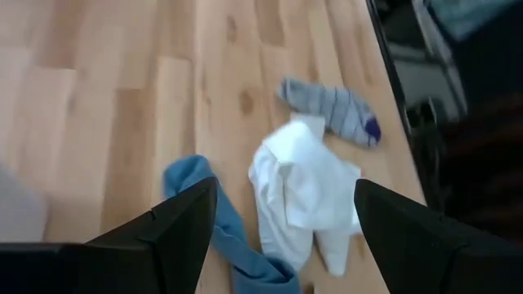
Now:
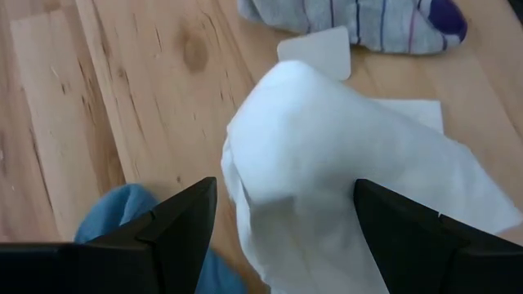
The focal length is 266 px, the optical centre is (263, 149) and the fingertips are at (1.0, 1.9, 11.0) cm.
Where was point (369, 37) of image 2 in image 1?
[335, 126]
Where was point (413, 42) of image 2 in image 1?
[355, 136]
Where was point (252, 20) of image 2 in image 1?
[282, 99]
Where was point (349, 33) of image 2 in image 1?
[326, 121]
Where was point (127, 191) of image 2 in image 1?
[198, 158]
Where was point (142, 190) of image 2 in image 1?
[205, 161]
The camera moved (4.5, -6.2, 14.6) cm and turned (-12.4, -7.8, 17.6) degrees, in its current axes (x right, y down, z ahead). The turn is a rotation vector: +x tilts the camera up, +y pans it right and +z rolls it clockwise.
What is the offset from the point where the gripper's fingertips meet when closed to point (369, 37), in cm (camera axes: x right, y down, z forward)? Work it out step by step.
Match in image 1: (335, 126)
Lens distortion: small
Without the rotation = (335, 126) rotated by (12.4, 7.8, -17.6) degrees = (359, 35)
Shift in x = 359 - 369 = -10 px
Pixels from centre = 359 - 263 = 96 px
Depth = (focal length * move right - pixels from centre * move ahead) / shift = (266 * 4.5 - 96 * 14.6) / (-10) = (1197 - 1401.6) / (-10) = -204.6 / (-10) = 20.5 cm
Right of the camera ~ 8.3 cm
Down from the camera ~ -8.7 cm
Offset = (right, down, depth) - fingertips = (8.3, -8.7, 20.5) - (1.0, 1.9, 11.0) = (7.3, -10.6, 9.5) cm
Between the fingers? no
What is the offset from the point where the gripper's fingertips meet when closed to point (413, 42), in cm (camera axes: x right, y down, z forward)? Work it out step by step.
Match in image 1: (355, 136)
Lens distortion: small
Without the rotation = (355, 136) rotated by (12.4, 7.8, -17.6) degrees = (384, 38)
Shift in x = 384 - 413 = -29 px
Pixels from centre = 384 - 263 = 121 px
Depth = (focal length * move right - pixels from centre * move ahead) / shift = (266 * 4.5 - 121 * 14.6) / (-29) = (1197 - 1766.6) / (-29) = -569.6 / (-29) = 19.6 cm
Right of the camera ~ 11.2 cm
Down from the camera ~ -8.1 cm
Offset = (right, down, depth) - fingertips = (11.2, -8.1, 19.6) - (1.0, 1.9, 11.0) = (10.2, -10.0, 8.6) cm
Between the fingers? no
